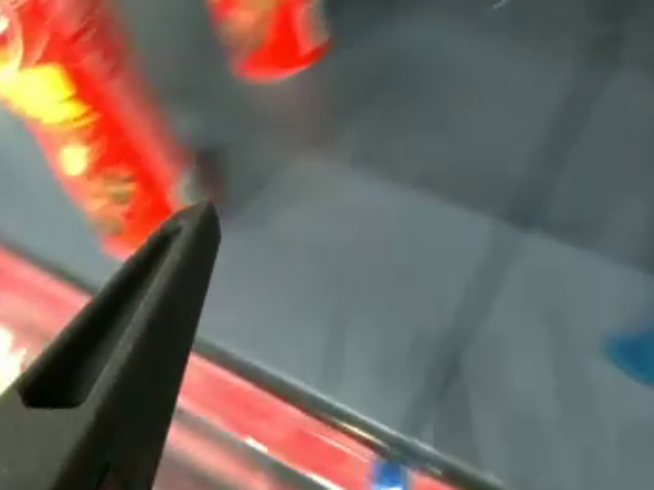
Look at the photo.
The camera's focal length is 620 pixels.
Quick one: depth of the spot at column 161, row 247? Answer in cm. Approximately 11.3 centimetres.
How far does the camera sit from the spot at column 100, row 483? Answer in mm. 79 millimetres from the camera.
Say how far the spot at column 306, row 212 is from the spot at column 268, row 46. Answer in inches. Roughly 4.7 inches in a straight line.
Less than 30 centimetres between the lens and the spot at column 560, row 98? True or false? false
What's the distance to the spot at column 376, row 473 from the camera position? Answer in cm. I'd say 28.5 centimetres.
